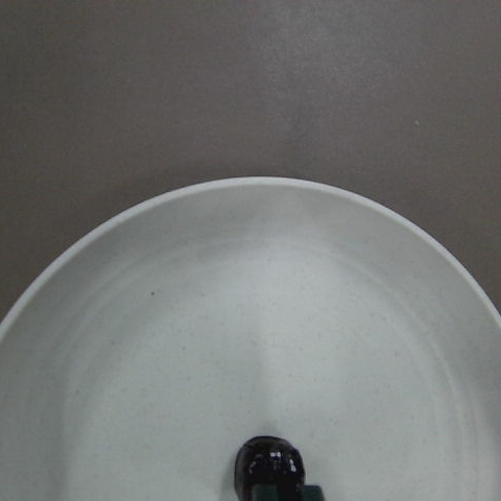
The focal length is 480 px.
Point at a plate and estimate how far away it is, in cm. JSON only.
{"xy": [232, 310], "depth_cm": 18.5}
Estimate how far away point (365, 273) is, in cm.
19.0
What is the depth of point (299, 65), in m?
0.212
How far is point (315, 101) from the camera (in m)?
0.211
